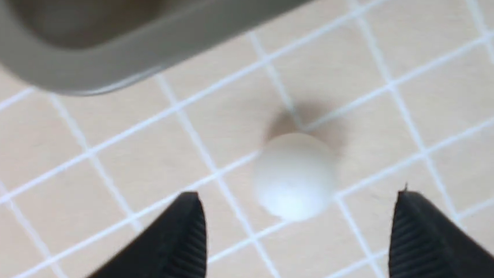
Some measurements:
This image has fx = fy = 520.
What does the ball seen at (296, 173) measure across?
3.7 cm

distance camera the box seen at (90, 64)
15.2 cm

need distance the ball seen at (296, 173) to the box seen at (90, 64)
9.9 cm

